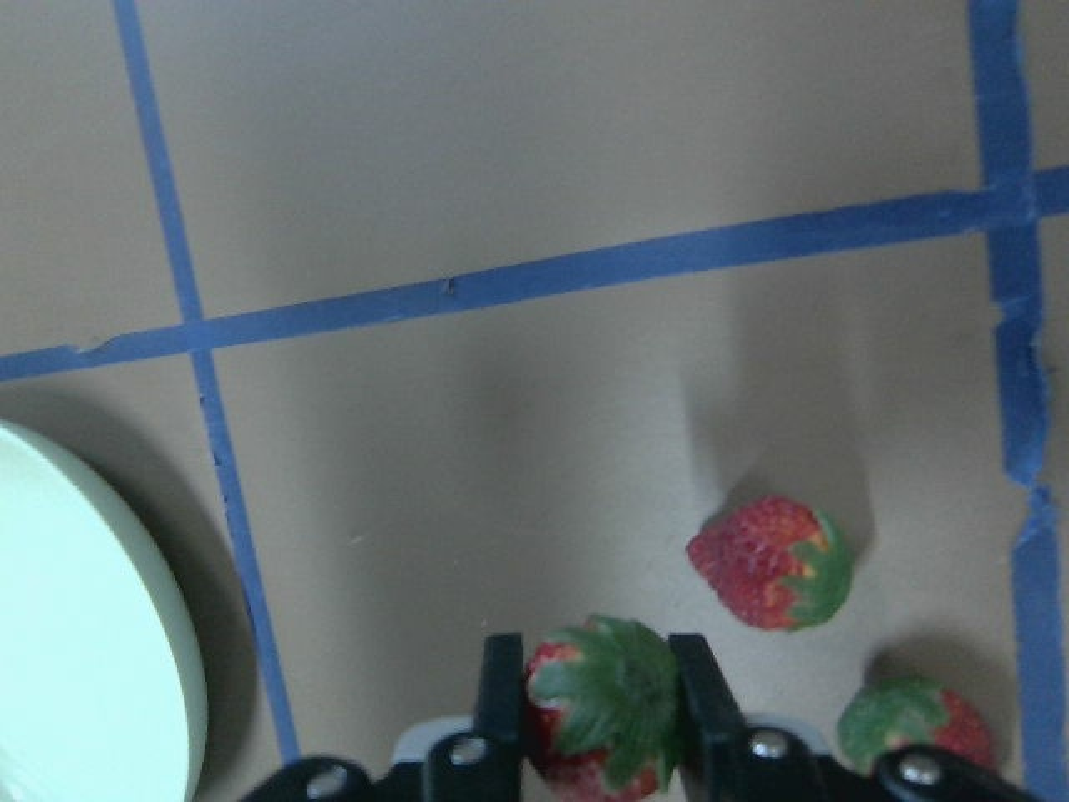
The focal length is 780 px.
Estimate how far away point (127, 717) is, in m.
0.30
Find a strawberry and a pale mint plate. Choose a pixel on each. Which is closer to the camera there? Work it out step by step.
Strawberry: at (774, 560), depth ≈ 17.1 cm
Pale mint plate: at (102, 672), depth ≈ 30.6 cm
Comparison: 17.1 < 30.6
Closer: strawberry
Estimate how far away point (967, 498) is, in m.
0.18
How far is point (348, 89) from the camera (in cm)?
22.1
